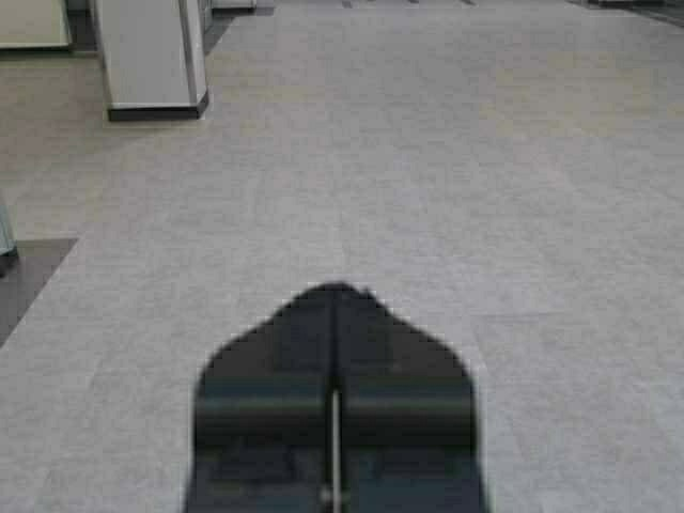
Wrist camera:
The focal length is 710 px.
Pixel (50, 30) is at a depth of 6.0m.
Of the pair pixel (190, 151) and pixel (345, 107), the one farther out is pixel (345, 107).
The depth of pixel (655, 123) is 3.9m.
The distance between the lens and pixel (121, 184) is 3.2m.
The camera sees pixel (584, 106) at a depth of 4.3m.
